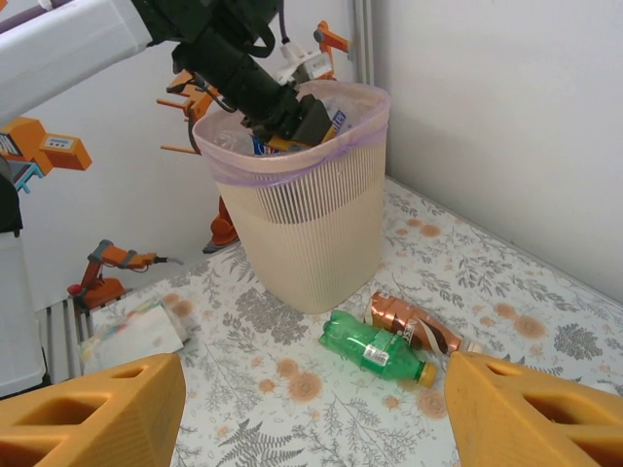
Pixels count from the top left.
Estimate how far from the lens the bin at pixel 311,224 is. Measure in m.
That's 0.517 m.

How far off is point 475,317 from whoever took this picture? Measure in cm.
58.9 cm or so.

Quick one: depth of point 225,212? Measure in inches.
It's roughly 33.5 in from the lens.

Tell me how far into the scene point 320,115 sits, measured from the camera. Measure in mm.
Looks like 472 mm.

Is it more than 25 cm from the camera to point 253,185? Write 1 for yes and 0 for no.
1

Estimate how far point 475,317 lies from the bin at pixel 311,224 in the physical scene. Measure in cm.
Roughly 29.9 cm.

